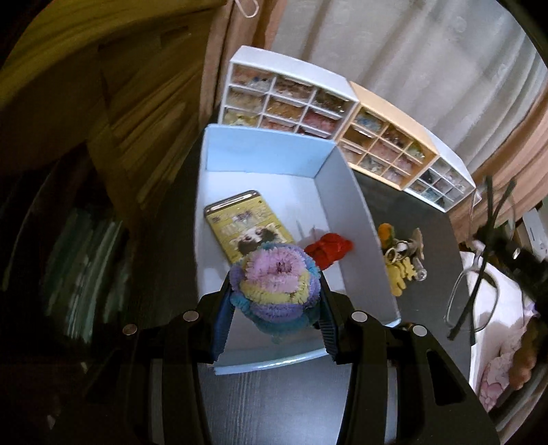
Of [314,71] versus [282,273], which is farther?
[314,71]

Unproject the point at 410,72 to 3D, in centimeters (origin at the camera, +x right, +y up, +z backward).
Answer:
(52.6, 58.5, -51.5)

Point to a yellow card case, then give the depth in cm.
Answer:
(247, 229), 21.4 cm

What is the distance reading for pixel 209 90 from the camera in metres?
0.58

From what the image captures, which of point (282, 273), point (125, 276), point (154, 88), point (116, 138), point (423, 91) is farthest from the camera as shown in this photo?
point (423, 91)

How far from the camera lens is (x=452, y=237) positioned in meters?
0.37

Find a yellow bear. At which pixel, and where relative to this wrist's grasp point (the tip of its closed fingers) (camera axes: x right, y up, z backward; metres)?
(401,267), offset (0.176, -0.024, -0.118)

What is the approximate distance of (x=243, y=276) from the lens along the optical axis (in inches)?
3.72

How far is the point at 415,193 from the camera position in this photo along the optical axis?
1.231 feet

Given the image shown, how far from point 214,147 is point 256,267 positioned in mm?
171

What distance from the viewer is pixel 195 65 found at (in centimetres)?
37.7

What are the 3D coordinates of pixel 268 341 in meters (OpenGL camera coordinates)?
(-0.005, -0.109, -0.175)

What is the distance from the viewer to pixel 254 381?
0.501 ft

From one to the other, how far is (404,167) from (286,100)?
0.24m

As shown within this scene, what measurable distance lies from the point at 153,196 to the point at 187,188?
0.28m

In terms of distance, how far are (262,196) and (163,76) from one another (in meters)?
0.30

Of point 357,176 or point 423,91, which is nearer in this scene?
point 357,176

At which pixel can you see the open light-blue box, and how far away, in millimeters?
[356,219], 213 millimeters

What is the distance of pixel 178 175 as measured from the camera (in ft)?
0.77

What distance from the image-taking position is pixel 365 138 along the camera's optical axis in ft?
0.96
